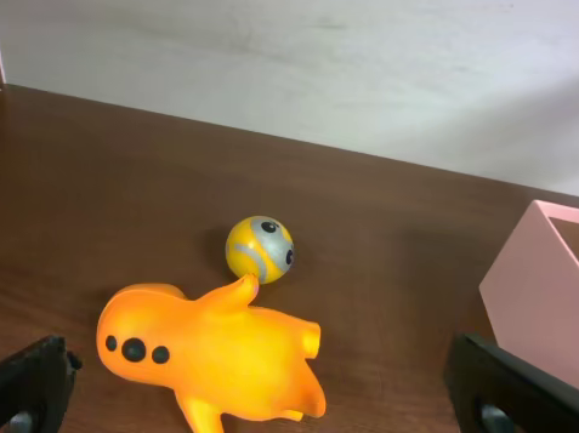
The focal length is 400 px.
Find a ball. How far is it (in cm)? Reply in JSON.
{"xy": [259, 244], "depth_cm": 30.6}
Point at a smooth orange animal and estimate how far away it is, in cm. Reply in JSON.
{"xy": [210, 347], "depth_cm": 21.4}
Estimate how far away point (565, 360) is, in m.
0.238
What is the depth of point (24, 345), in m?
0.266
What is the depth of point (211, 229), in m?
0.399
